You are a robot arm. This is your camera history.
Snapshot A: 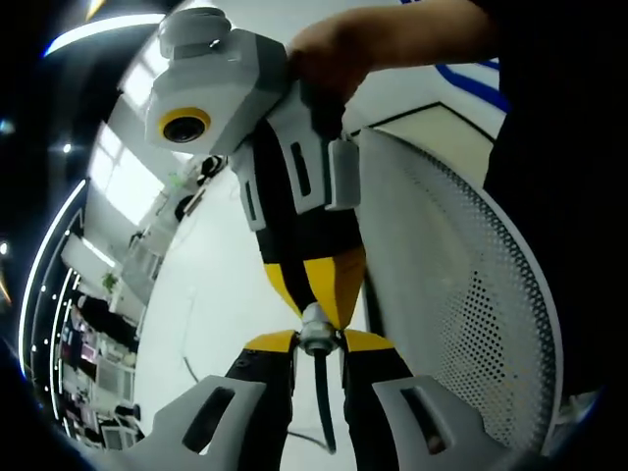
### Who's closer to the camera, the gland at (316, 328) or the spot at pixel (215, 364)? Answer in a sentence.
It's the gland at (316, 328).

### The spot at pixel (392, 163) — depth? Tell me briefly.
17.5 centimeters from the camera.

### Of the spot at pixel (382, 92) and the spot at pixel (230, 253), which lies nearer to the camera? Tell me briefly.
Closer: the spot at pixel (230, 253)

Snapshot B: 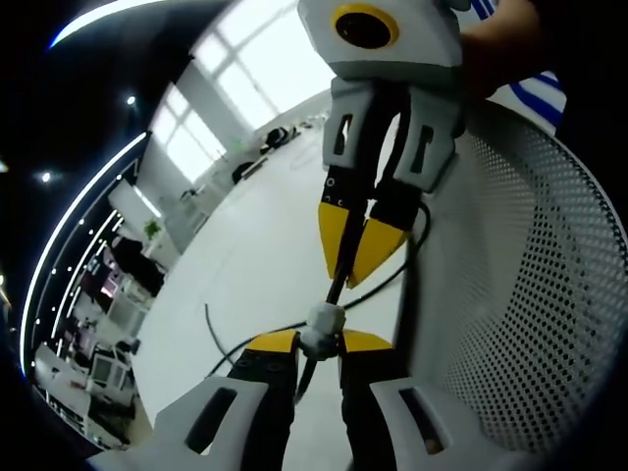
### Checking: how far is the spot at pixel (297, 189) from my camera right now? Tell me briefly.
Roughly 71.2 centimeters from the viewpoint.

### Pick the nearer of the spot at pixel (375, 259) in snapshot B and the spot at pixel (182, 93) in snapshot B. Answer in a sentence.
The spot at pixel (375, 259) in snapshot B is the nearer one.

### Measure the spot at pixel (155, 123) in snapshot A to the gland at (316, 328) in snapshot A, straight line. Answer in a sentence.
The distance is about 13.8 centimeters.

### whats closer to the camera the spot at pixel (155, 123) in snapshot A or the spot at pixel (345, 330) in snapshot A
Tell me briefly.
Looks like the spot at pixel (155, 123) in snapshot A.

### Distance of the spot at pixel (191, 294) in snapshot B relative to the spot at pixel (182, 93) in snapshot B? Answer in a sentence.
I get 350.8 centimeters.

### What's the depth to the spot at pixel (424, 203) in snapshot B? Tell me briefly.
Somewhere near 35.6 centimeters.

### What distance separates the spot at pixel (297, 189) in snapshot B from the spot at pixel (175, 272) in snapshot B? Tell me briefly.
~81.1 centimeters

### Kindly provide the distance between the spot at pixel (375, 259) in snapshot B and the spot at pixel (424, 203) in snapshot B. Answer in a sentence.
It's about 31.2 centimeters.

